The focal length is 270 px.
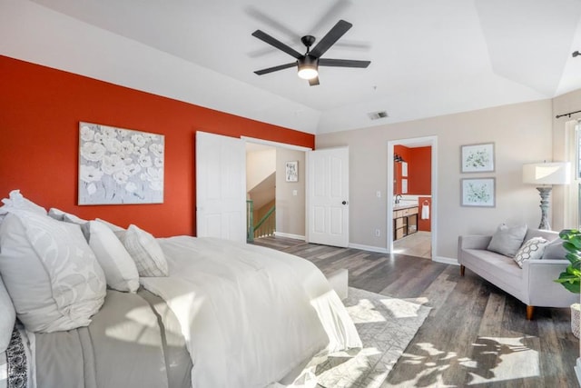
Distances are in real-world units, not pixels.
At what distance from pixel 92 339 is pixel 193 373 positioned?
45cm

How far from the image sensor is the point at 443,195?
4.65 metres

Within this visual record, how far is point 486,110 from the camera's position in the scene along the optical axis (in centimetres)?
425

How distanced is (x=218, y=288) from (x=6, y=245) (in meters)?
0.88

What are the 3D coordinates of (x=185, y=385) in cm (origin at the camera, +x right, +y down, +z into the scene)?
(-48, 88, 125)

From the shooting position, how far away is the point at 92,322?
1150mm

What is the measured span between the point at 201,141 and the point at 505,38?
3.82 m

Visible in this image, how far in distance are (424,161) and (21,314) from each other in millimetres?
8862

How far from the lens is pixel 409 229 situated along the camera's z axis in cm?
743

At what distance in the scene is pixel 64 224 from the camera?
4.29 feet

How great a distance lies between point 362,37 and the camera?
9.45 feet

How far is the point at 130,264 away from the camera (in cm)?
150

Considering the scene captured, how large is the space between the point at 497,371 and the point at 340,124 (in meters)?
4.73

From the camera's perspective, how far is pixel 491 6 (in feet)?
7.57

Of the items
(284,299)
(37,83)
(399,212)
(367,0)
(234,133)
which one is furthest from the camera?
(399,212)

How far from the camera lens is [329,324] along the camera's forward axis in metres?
1.93

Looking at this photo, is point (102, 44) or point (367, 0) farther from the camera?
point (102, 44)

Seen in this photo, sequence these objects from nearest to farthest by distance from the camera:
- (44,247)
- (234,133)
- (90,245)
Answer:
1. (44,247)
2. (90,245)
3. (234,133)

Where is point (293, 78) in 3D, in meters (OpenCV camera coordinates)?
(0.05, -1.70, 4.02)

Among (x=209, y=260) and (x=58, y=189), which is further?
(x=58, y=189)

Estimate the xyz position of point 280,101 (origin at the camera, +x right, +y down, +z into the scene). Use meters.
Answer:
(-0.17, -1.66, 4.88)

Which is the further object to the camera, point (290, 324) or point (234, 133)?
point (234, 133)

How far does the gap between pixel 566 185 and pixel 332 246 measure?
3.71 metres
